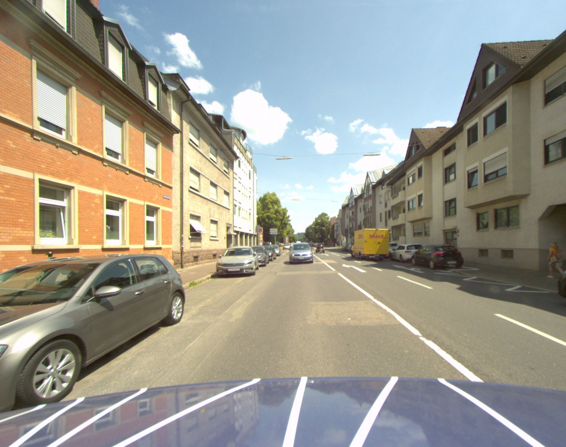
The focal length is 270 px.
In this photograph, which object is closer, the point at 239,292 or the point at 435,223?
the point at 239,292

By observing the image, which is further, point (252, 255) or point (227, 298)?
point (252, 255)

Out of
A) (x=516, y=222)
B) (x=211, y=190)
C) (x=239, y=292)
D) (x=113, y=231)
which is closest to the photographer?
(x=239, y=292)

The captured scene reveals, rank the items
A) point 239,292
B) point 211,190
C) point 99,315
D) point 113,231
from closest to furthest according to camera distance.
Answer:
point 99,315 → point 239,292 → point 113,231 → point 211,190

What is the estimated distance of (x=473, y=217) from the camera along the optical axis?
56.3 ft

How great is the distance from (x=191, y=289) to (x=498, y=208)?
1673cm

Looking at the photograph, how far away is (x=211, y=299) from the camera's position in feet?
27.1

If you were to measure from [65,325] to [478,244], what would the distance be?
2033cm

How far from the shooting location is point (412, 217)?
88.3ft

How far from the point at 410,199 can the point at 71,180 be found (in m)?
27.5

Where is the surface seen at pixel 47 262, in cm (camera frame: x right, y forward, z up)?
(-627, 768, -109)

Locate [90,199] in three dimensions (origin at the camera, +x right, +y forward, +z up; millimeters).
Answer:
(-6606, 9971, 799)

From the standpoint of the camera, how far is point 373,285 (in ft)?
35.2

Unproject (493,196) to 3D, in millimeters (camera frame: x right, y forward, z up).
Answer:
(11984, 14344, 1526)

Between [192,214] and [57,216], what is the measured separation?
8.82 m

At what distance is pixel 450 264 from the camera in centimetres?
1428

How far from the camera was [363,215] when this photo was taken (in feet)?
168

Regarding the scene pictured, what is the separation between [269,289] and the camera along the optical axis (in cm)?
955

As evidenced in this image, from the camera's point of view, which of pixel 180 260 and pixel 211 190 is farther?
pixel 211 190

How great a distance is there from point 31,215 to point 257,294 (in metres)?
6.54

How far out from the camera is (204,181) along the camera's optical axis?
20.1 meters

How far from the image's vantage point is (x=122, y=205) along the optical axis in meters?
11.5

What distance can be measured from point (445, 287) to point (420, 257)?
6670mm
